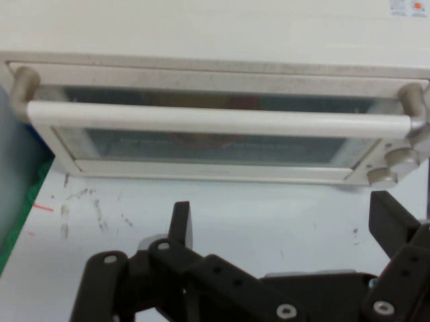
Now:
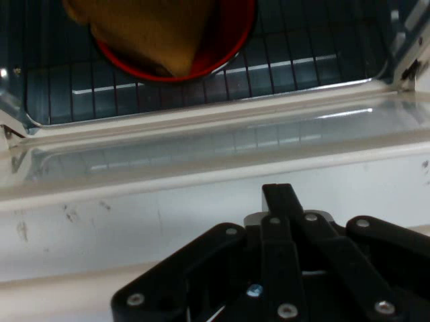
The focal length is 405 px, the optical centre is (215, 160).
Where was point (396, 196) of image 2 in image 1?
[334, 252]
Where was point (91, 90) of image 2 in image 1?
[138, 143]
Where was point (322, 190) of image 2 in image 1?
[286, 239]
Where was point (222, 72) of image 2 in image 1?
[230, 146]
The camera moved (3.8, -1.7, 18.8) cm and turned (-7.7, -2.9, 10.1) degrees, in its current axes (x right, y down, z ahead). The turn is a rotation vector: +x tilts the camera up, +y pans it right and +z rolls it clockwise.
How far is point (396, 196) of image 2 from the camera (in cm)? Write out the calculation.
Match in image 1: (334, 252)
Lens distortion: small
Without the rotation = (334, 252) rotated by (7.7, 2.9, -10.1) degrees = (364, 174)
Shift in x = 364 − 396 = -32 px
Pixels from centre = 364 − 215 = 149 px
Depth = (focal length × move right − pixels from centre × move ahead) ÷ shift = (405 × 3.8 − 149 × 18.8) ÷ (-32) = (1539 − 2801.2) ÷ (-32) = -1262.2 ÷ (-32) = 39.4 cm
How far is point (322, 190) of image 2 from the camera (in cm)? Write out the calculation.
Match in image 1: (286, 239)
Lens distortion: small
Without the rotation = (286, 239) rotated by (7.7, 2.9, -10.1) degrees = (314, 169)
Shift in y = 169 − 190 = -21 px
Pixels from centre = 169 − 160 = 9 px
Depth = (focal length × move down − pixels from centre × move ahead) ÷ shift = (405 × (-1.7) − 9 × 18.8) ÷ (-21) = (-688.5 − 169.2) ÷ (-21) = -857.7 ÷ (-21) = 40.8 cm
